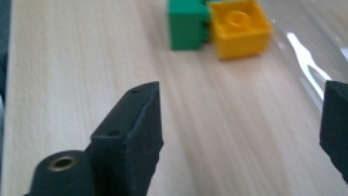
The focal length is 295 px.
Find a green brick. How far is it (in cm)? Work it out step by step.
Pixel: (185, 5)
Edge pixels: (167, 6), (205, 6)
Size in the image = 205 - 167 = 38 px
Real size ≈ 2.1 cm
Depth = focal length × real size / size in the image = 295 × 2.1 / 38 = 16.3 cm
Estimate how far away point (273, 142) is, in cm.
15.3
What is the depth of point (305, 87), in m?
0.18
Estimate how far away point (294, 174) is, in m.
0.14
